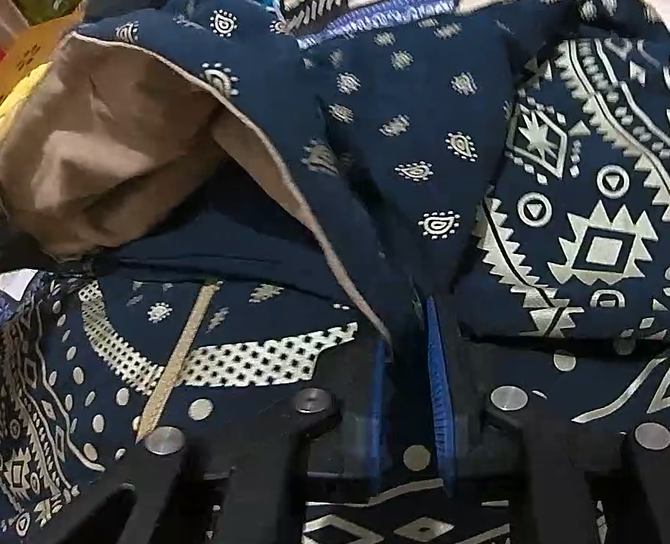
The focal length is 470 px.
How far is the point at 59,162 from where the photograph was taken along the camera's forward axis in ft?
0.601

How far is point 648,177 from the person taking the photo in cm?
13.6

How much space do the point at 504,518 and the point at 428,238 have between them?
0.090 metres

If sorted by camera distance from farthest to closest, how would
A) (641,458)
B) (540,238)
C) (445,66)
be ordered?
(445,66), (540,238), (641,458)

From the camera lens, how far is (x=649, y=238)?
0.424 feet

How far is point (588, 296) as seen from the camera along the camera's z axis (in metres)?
0.125

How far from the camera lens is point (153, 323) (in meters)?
0.198

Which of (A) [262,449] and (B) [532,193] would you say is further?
(B) [532,193]

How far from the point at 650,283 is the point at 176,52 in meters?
0.163

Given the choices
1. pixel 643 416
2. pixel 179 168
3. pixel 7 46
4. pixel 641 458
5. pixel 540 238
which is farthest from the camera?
pixel 7 46

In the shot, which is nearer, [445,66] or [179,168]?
[445,66]

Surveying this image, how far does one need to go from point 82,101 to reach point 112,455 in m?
0.146

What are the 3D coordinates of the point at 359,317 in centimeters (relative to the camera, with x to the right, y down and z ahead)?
(0.8, 1.5, 15.1)

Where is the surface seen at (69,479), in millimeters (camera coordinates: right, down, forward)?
(-125, 100, 176)

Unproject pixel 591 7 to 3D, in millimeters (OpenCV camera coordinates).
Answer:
(124, -127, 175)

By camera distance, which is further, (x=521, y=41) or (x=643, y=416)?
(x=521, y=41)

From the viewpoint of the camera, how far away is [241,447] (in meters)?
0.075

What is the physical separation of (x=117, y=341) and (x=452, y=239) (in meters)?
0.156

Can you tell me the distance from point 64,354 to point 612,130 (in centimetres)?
27.9

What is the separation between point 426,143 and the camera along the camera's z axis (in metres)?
0.154

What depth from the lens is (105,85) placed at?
15.8cm

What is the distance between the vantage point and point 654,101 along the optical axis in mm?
146

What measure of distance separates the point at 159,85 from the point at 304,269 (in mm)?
87
